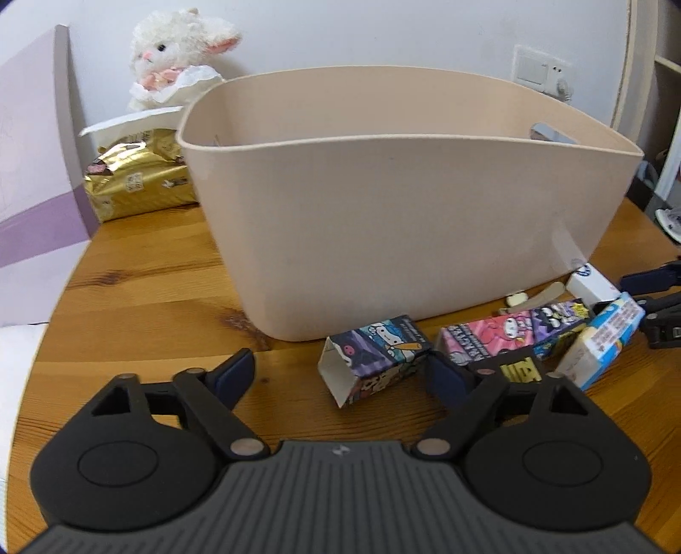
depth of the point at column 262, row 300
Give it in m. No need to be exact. 0.14 m.
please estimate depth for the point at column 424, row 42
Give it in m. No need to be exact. 0.41 m.
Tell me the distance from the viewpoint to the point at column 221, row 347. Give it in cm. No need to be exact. 18 cm.
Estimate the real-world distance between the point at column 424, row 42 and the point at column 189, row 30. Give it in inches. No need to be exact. 15 in.
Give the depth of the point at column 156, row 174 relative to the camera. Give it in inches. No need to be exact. 11 in.
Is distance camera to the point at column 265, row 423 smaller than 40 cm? Yes.
